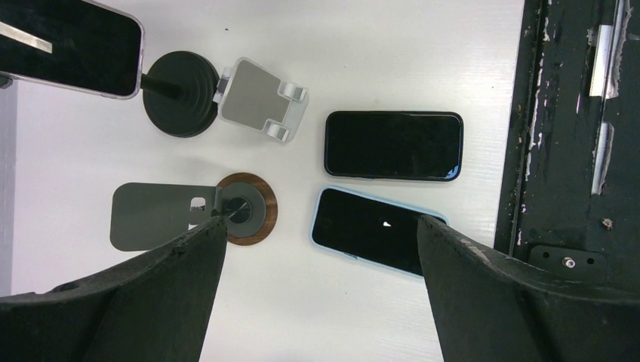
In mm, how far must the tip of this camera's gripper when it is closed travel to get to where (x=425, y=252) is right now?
47

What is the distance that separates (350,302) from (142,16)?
471 mm

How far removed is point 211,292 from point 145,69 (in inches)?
16.81

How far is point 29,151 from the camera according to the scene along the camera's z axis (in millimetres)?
505

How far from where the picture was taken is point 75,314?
5.8 cm

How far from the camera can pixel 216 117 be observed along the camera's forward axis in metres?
0.425

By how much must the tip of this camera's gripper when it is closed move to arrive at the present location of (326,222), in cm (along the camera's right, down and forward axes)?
(0.3, 2.8, 23.4)

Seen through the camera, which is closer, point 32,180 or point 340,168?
point 340,168

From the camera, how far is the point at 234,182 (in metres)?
0.414

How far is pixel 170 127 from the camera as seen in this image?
0.425 meters

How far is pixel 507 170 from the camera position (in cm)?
34.6

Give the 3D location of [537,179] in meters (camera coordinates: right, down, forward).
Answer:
(0.222, -0.003, 0.338)

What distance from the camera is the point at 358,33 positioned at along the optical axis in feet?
1.235

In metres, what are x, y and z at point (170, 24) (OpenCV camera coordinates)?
(-0.208, -0.212, 0.435)

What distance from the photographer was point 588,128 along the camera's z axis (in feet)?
1.066

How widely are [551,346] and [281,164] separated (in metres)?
0.362

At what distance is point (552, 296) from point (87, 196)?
22.76 inches

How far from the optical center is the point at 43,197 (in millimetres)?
502

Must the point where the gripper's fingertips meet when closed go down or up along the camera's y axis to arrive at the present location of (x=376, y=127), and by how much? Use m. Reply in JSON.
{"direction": "up", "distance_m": 0.080}

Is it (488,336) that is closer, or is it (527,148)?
(488,336)

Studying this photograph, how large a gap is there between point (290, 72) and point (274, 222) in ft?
0.610

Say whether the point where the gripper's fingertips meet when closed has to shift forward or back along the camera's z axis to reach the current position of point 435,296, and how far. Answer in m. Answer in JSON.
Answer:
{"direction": "back", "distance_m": 0.026}

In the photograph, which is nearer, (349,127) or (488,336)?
(488,336)

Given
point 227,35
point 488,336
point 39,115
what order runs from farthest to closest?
point 39,115 → point 227,35 → point 488,336

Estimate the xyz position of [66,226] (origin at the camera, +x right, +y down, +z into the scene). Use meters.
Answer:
(-0.396, 0.068, 0.493)

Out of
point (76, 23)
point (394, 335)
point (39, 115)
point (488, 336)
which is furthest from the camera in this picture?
point (39, 115)

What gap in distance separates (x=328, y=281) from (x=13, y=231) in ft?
1.708
